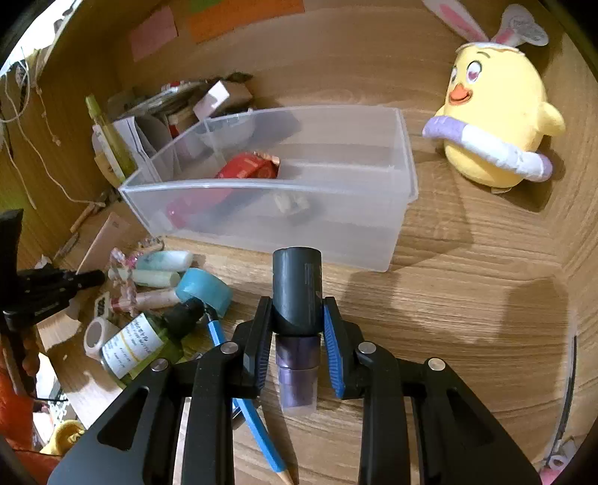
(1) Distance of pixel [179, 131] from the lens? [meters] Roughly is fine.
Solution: Seen from the camera, pixel [179, 131] lies at a depth of 0.31 meters.
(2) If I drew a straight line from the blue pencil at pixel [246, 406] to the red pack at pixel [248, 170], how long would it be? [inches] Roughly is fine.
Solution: The direct distance between the blue pencil at pixel [246, 406] and the red pack at pixel [248, 170] works out to 9 inches.
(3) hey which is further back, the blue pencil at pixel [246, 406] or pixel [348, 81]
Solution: Of the blue pencil at pixel [246, 406] and pixel [348, 81], the one with the larger depth is pixel [348, 81].
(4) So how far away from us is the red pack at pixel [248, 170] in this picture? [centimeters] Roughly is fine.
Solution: From the lens, the red pack at pixel [248, 170] is about 24 centimeters away.
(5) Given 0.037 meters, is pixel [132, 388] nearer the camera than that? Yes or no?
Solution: no
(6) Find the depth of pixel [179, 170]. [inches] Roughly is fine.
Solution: In this image, the depth of pixel [179, 170] is roughly 10 inches.
